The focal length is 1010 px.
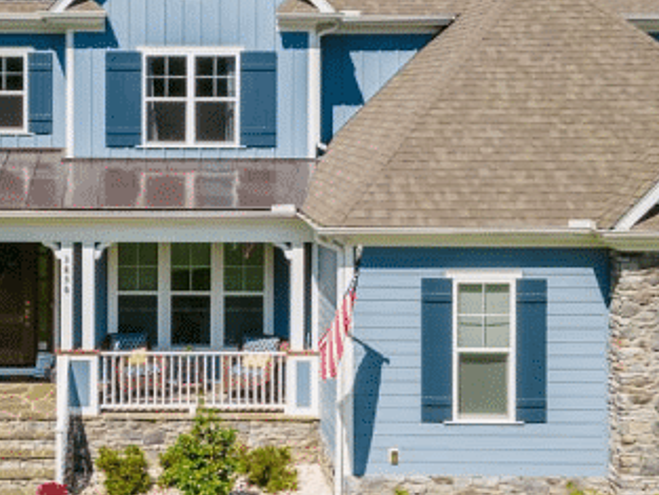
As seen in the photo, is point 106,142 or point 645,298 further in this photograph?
point 106,142

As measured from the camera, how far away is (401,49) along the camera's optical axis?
18.3 meters

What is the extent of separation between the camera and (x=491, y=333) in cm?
1392

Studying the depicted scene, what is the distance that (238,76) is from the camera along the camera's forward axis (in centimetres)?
1692

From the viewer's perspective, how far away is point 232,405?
51.1 feet

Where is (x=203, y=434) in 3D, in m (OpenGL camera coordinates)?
(-1.69, -2.48, -13.37)

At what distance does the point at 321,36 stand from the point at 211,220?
4264 millimetres

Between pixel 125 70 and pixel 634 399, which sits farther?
pixel 125 70

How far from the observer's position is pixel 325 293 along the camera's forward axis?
16102mm

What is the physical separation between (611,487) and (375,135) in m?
6.03

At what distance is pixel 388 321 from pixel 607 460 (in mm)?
3439

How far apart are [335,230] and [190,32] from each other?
5.47 m

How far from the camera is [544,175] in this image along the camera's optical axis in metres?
14.2

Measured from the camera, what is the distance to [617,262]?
1359cm

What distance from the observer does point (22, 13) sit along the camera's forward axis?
661 inches

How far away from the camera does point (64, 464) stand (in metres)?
14.3

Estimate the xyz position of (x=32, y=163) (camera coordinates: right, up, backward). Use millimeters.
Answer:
(-5060, 1434, -16775)

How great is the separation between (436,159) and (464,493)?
4541mm

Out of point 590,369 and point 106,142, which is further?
point 106,142

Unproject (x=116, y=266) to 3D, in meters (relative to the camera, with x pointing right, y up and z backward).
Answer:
(-3.66, -0.33, -17.12)

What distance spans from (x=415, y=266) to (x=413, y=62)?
5591 millimetres
